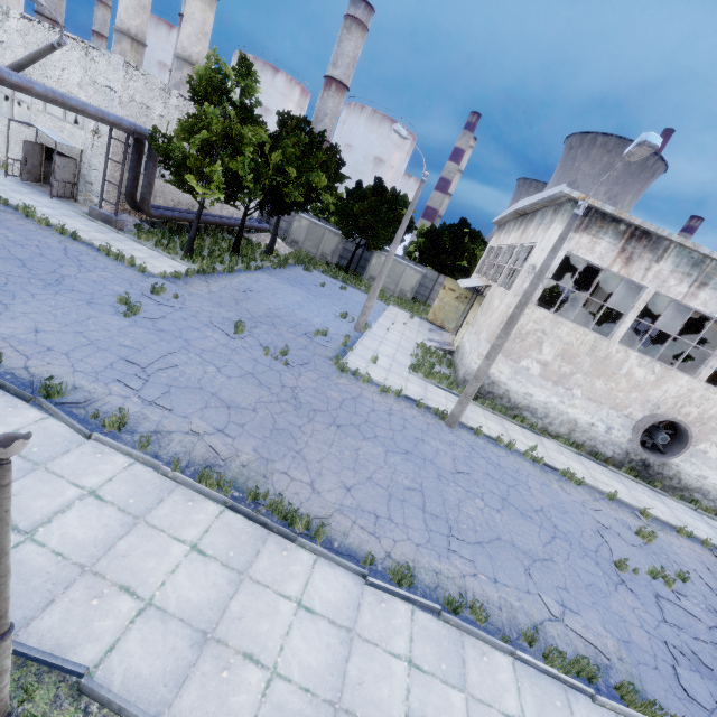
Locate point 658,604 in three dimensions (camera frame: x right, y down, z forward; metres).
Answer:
(8.05, 6.61, 9.63)

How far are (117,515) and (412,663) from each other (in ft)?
17.8

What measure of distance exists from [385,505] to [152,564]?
199 inches

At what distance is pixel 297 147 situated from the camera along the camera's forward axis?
22.1 meters

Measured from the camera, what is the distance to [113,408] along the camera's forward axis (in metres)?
8.04

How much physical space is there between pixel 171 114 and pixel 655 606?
31.8 m

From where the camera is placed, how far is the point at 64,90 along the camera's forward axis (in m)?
19.2

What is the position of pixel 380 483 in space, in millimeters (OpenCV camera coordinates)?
(577, 3299, 9469)

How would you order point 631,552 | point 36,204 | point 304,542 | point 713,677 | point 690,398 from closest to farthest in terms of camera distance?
point 304,542, point 713,677, point 631,552, point 690,398, point 36,204

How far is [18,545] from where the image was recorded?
5.06 meters

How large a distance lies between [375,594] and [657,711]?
19.1 ft

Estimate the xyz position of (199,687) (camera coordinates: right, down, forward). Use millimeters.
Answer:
(-1993, 4135, 4508)

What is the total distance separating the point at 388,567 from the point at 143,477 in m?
5.08

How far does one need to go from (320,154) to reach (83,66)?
43.2 ft

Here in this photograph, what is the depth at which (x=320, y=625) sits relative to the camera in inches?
226

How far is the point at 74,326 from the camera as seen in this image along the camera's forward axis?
33.3 feet

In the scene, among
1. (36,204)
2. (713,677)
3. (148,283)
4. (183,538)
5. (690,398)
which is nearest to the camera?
(183,538)

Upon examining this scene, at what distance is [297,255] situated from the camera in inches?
1335

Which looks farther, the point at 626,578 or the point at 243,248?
the point at 243,248

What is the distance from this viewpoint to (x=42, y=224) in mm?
15805

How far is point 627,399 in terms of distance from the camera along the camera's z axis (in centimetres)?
1692

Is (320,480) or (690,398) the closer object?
(320,480)
